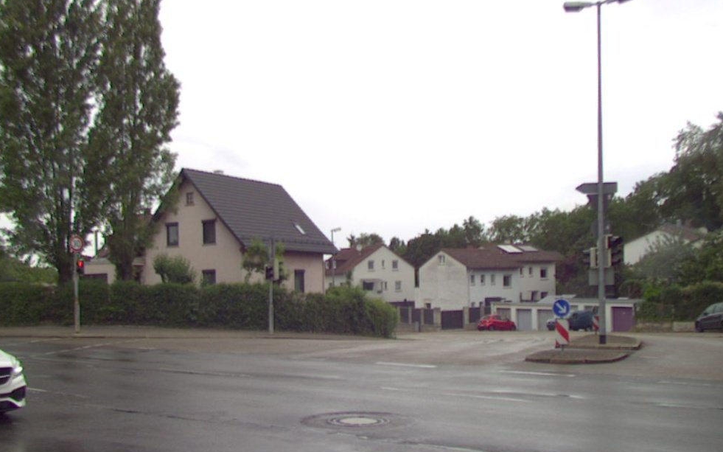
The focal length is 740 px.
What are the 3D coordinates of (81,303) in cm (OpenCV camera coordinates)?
(-1169, 313, 3008)

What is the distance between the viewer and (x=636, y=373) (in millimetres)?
14298

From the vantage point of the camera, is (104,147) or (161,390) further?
(104,147)

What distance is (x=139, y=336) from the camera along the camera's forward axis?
27468 mm

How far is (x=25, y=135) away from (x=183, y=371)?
19.7 meters

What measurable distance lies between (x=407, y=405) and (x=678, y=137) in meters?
23.8

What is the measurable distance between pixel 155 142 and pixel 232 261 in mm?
12341

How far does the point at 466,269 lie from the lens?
7915cm

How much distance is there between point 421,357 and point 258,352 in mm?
4532

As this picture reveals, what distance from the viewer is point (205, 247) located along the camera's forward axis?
4301 cm

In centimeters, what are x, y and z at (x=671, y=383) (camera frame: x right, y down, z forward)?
(534, 266, 1272)

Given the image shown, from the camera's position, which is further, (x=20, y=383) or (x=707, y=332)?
(x=707, y=332)

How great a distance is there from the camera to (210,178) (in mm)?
44957

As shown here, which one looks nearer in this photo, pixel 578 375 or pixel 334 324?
pixel 578 375

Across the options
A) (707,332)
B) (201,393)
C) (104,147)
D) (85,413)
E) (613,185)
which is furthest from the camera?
(707,332)

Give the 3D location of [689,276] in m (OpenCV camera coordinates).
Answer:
(21.22, 3.27, 48.32)

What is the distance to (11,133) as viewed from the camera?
31845 mm

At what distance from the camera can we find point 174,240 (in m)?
44.8

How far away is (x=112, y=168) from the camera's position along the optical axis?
29.3 m

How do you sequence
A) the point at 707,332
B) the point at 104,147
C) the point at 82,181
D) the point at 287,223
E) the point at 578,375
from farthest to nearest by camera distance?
1. the point at 287,223
2. the point at 707,332
3. the point at 82,181
4. the point at 104,147
5. the point at 578,375

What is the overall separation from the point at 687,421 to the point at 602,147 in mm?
15368

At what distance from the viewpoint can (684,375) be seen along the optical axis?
13.9 meters

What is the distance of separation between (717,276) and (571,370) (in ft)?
123
